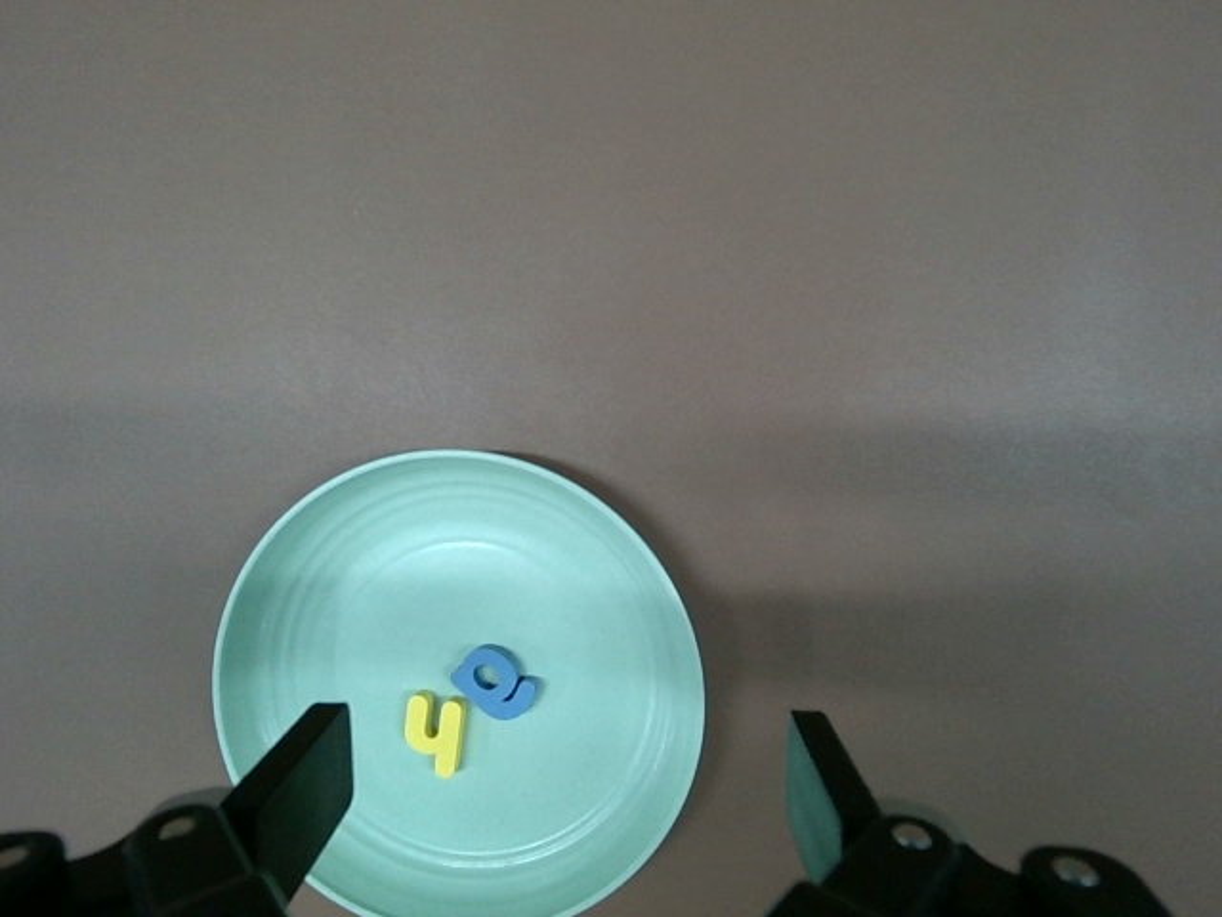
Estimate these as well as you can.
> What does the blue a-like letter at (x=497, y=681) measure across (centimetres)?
2.4 centimetres
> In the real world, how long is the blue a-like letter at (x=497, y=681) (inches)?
1.4 inches
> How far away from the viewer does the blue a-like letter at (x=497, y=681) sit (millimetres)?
315 millimetres
